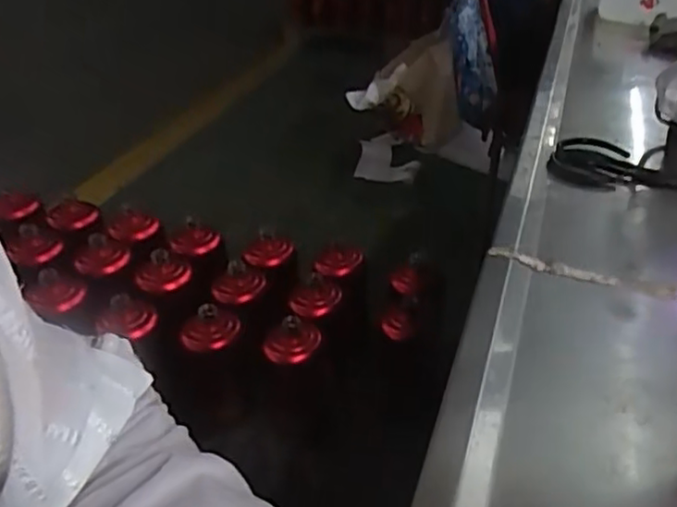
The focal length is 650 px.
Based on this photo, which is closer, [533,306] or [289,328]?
[533,306]

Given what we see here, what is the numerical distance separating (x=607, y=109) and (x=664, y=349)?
766 millimetres

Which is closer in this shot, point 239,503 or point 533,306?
point 239,503

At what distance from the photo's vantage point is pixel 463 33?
4.660 feet

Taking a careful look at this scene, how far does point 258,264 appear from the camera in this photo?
3.346ft

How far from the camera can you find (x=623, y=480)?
0.392 meters

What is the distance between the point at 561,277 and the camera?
0.583 meters

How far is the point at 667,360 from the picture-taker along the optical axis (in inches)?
19.37

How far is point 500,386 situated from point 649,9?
1058 mm

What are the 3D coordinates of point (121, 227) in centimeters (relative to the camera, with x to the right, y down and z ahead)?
(-33.3, -3.8, 108.1)

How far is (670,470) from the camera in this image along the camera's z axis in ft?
1.315

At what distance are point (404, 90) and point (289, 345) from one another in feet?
2.669

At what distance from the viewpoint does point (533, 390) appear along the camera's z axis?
0.454m

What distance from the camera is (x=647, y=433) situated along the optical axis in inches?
16.80

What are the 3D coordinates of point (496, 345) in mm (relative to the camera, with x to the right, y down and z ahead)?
(119, 70, 480)

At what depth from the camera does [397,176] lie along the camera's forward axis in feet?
7.347

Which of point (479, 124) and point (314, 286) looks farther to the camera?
point (479, 124)

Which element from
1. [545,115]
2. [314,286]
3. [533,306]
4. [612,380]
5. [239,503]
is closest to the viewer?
[239,503]

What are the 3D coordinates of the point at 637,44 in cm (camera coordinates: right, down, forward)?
(57.8, -40.4, 122.8)

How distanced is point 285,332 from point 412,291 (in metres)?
0.200

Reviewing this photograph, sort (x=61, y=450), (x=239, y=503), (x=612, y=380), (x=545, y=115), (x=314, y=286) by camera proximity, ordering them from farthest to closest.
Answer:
(x=314, y=286) → (x=545, y=115) → (x=612, y=380) → (x=239, y=503) → (x=61, y=450)

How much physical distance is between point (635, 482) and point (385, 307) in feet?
1.856

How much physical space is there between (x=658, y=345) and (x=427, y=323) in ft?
1.361
